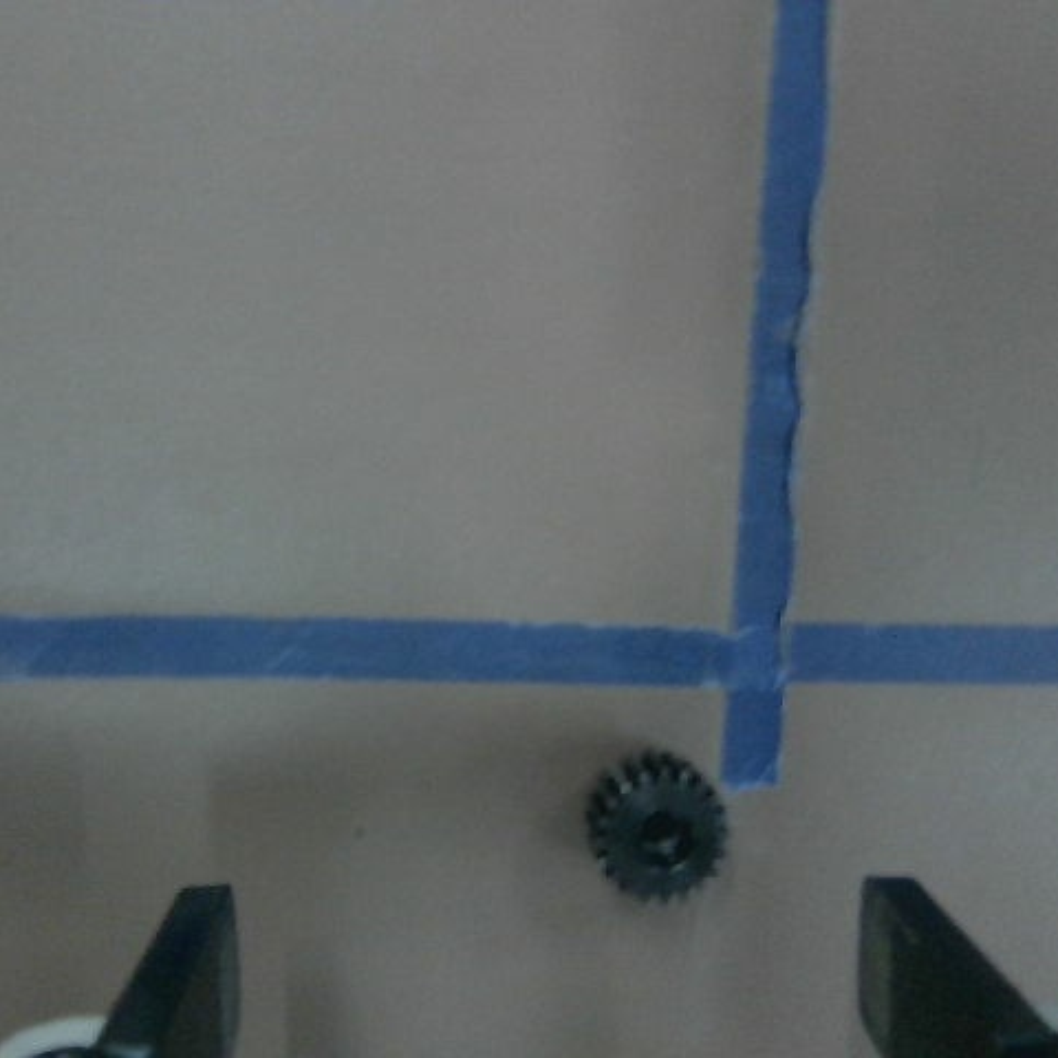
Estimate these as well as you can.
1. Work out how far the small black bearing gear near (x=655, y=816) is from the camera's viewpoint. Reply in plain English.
The small black bearing gear near (x=655, y=816) appears at a camera distance of 16.8 cm.
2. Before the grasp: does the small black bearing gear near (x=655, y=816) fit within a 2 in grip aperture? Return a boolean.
True
